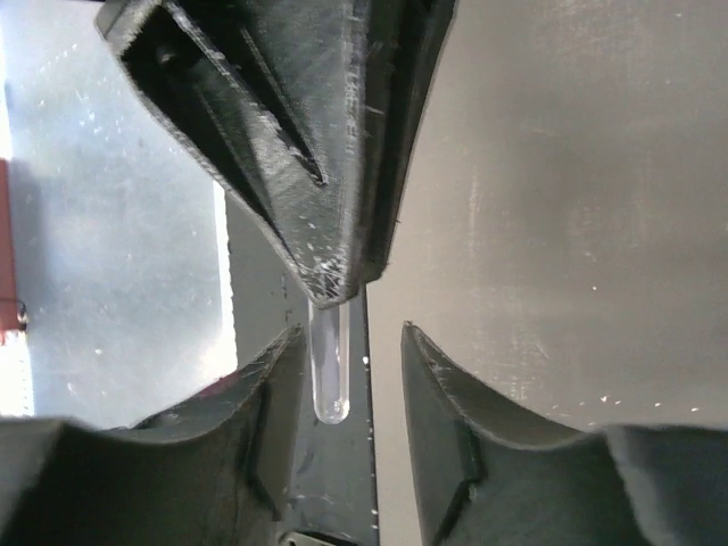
Question: What's the distance to pixel (603, 462) from the camera position?
(A) 0.034 metres
(B) 0.067 metres
Answer: A

Question: Is pixel (259, 423) in front of pixel (633, 149), as seen from the camera?
(A) No
(B) Yes
Answer: B

Question: Could you estimate how far pixel (480, 163) is from the camera?
(A) 0.141 metres
(B) 0.241 metres
Answer: B

Question: dist pixel (121, 107) to pixel (480, 163)?
(A) 1.434 metres
(B) 0.881 metres
(C) 0.541 metres
(D) 0.332 metres
Answer: D

Question: If you stretched a string from pixel (603, 462) straight to pixel (377, 105), how long would it be?
(A) 0.167 metres
(B) 0.080 metres
Answer: B

Question: Pixel (121, 107) is how far from the camera?
(A) 0.196 metres
(B) 0.098 metres
(C) 0.394 metres
(D) 0.792 metres
Answer: C

